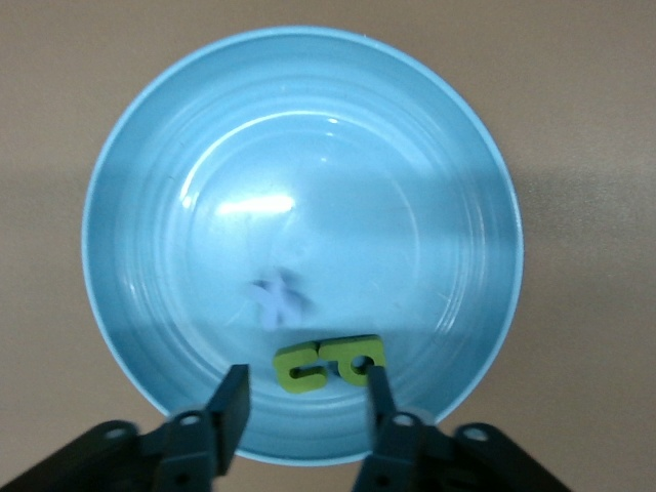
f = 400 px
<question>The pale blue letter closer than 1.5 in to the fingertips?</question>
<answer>no</answer>
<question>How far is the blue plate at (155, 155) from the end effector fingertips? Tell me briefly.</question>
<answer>Distance is 5.1 in.</answer>
